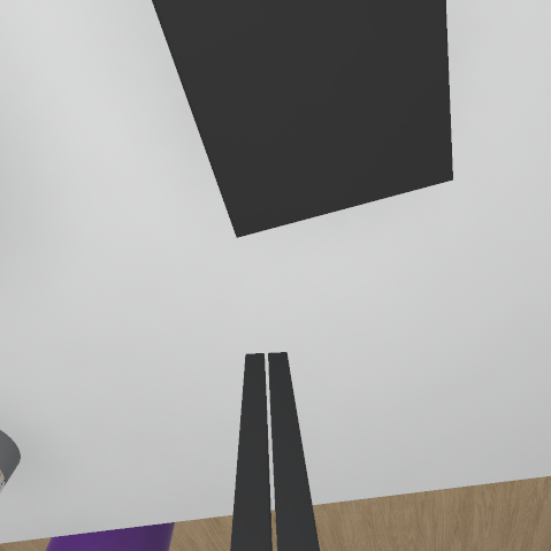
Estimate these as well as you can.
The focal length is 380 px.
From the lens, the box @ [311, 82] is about 7.9 centimeters away.
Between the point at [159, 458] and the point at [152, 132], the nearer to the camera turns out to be the point at [152, 132].
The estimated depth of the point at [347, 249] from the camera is 14.9 centimeters.
